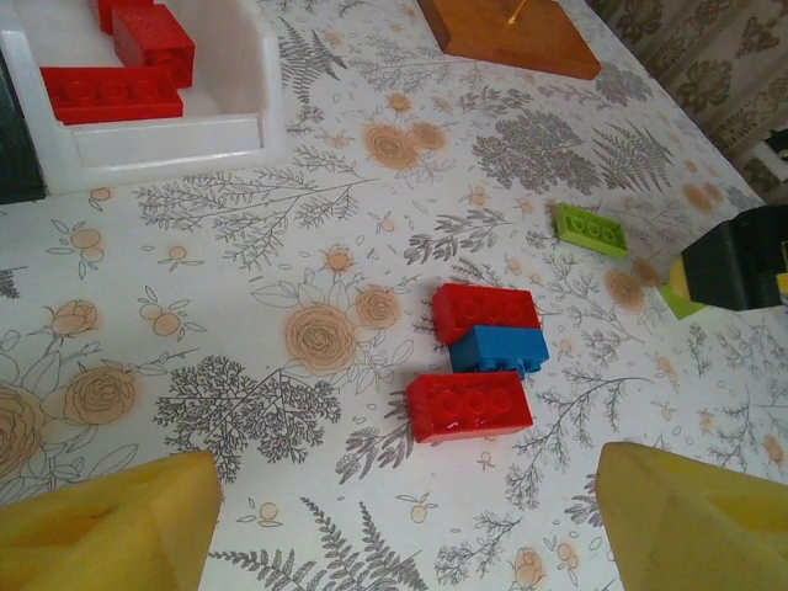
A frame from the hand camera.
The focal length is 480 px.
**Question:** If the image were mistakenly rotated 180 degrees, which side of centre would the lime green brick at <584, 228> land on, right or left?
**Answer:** left

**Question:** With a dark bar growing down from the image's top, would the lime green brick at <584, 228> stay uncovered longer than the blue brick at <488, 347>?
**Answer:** no

